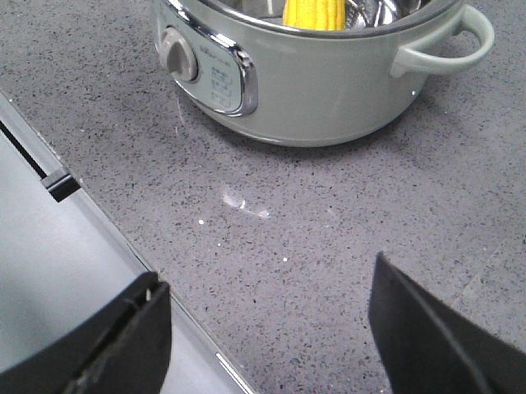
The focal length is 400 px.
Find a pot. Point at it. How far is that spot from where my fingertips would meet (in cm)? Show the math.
Where the fingertips would meet: at (270, 298), depth ≈ 11.7 cm
Pot: at (329, 82), depth ≈ 27.4 cm
Ahead = object depth - fingertip depth = 27.4 - 11.7 = 15.7 cm
Right of the fingertips ≈ 4.3 cm
Down from the fingertips ≈ -10.3 cm
Distance = √(ahead² + right² + down²) = √(15.7² + 4.3² + (-10.3)²) = 19.3 cm
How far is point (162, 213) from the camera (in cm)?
32.5
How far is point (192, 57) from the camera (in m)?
0.285
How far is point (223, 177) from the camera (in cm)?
34.5
